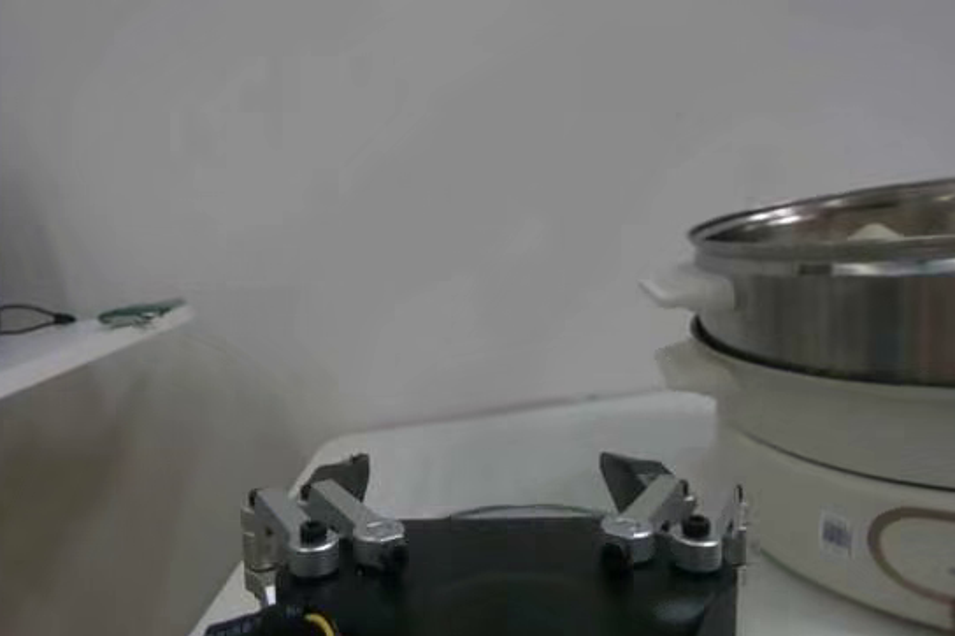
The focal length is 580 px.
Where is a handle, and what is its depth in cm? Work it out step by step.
Location: (687, 289)
Opposite edges: (643, 288), (732, 288)
Size in the image = 732 - 643 = 89 px
Real size: about 5.6 cm
Depth = focal length * real size / size in the image = 580 * 5.6 / 89 = 36.5 cm
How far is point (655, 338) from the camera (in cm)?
70.5
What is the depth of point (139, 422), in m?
0.781
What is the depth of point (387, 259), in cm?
71.0
